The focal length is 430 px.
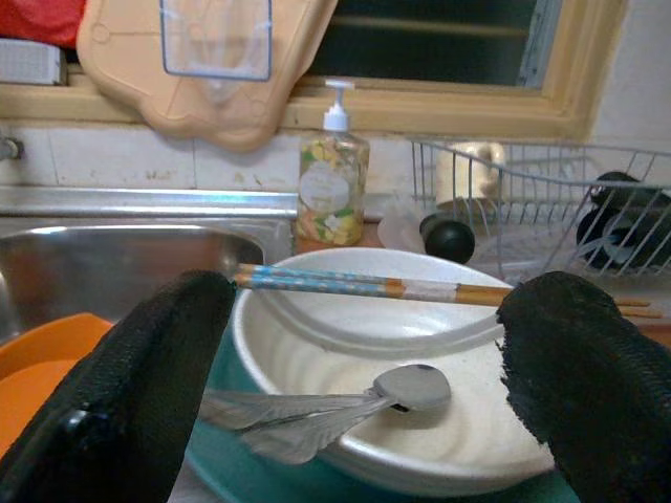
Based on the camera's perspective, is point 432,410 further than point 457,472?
Yes

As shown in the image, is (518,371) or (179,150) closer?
(518,371)

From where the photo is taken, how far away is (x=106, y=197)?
1.849ft

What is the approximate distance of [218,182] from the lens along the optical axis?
0.592 metres

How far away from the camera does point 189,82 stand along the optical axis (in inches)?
20.92

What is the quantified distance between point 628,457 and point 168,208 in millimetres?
567

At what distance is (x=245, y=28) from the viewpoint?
0.496m

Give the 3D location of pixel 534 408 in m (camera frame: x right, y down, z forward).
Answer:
(0.040, 0.032, 0.084)

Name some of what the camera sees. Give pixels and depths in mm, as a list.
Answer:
- metal spoon (408,388): 222 mm
- beige cutting board (173,101): 539 mm

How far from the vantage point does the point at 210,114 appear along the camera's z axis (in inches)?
21.41

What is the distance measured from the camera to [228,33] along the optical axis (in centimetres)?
49.6

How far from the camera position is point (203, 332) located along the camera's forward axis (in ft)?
0.278

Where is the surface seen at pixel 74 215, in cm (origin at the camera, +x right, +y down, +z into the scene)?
(-33.7, -4.1, 54.3)

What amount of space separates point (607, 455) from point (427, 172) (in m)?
0.555

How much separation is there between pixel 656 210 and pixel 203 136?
0.513m

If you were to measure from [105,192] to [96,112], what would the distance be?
0.106 meters

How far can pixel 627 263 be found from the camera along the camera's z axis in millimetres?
395

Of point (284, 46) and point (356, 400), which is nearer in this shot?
point (356, 400)
